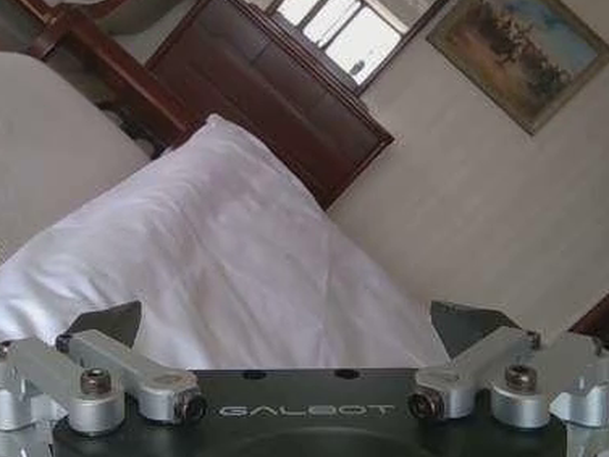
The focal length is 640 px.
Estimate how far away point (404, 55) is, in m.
3.482
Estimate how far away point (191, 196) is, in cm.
100.1
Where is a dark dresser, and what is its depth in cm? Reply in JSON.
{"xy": [230, 63], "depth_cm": 309.1}
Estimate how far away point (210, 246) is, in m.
0.894
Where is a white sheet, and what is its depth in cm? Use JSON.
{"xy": [241, 272], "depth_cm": 87.7}
